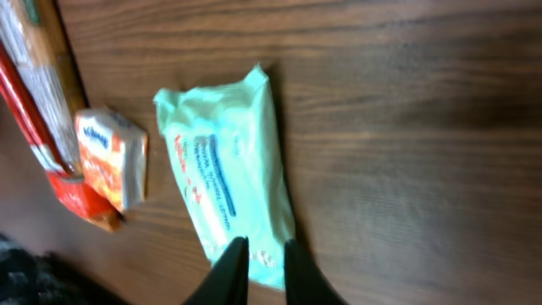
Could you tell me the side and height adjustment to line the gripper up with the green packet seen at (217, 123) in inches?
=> left: 1.0in, up: 1.0in
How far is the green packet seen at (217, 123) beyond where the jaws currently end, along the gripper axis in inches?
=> 2.3in
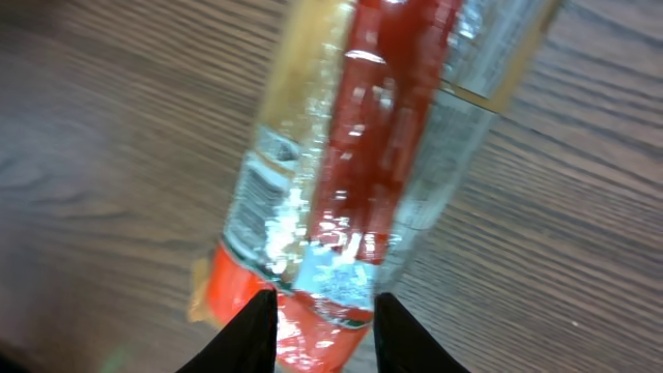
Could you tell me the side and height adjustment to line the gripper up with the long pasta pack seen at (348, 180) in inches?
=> right: 0.3in, up: 1.0in
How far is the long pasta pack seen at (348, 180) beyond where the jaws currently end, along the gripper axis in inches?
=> 1.2in
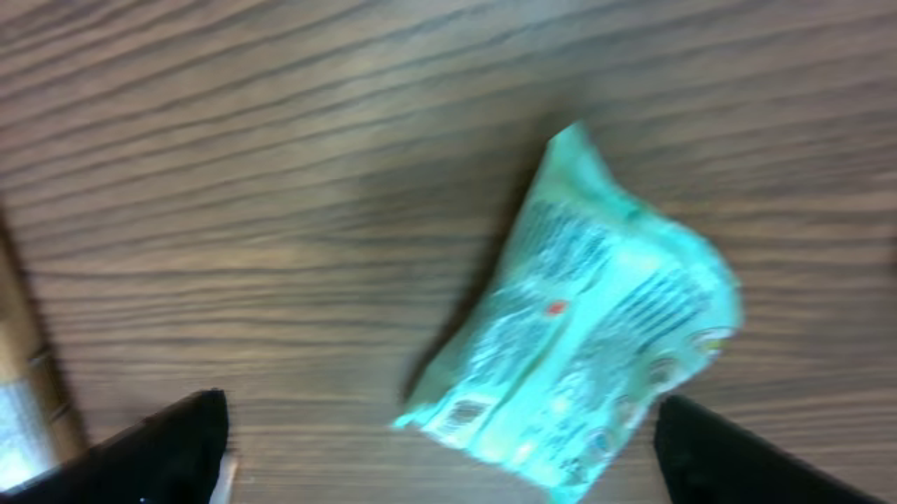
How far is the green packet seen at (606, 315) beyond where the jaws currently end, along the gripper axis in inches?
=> 1.7in
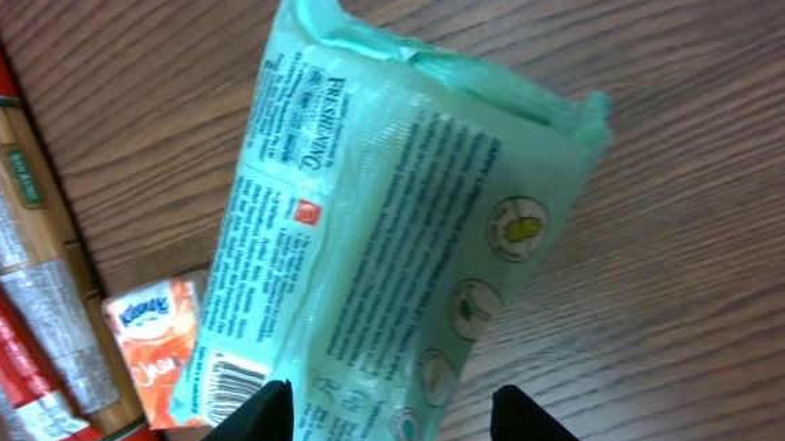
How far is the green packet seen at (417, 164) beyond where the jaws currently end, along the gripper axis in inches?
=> 0.6in
